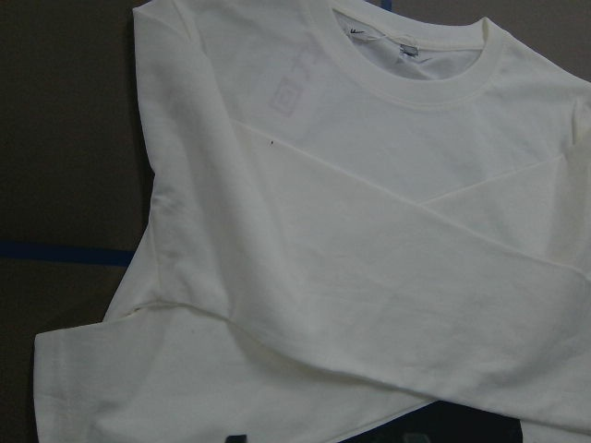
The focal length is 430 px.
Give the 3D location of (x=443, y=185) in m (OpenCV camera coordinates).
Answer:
(0.121, -0.032, 0.352)

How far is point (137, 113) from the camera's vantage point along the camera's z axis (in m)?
0.29

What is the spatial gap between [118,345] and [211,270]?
7.0cm

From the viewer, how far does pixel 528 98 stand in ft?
1.32

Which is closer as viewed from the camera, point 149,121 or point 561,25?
point 149,121

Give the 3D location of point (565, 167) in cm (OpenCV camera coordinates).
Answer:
(25.1, -5.3, 39.8)

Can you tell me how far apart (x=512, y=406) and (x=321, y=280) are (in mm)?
180

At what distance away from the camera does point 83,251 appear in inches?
10.31

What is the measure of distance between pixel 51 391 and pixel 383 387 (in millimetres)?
209

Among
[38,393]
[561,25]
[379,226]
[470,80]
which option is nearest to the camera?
[38,393]

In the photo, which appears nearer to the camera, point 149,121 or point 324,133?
point 149,121

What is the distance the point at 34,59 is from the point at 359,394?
1.013 ft

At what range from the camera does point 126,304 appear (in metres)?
0.26

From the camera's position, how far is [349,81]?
0.34 m

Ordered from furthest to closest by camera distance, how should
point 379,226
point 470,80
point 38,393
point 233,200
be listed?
point 470,80 → point 379,226 → point 233,200 → point 38,393

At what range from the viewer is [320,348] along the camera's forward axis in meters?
0.29

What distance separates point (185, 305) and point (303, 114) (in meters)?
0.16

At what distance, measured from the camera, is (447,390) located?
1.033 feet

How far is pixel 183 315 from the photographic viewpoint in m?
0.27

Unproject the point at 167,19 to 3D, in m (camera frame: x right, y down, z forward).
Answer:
(-0.092, -0.147, 0.308)

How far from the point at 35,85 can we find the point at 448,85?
1.043 feet

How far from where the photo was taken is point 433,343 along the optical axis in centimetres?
31.9

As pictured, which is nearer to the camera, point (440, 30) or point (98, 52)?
point (98, 52)
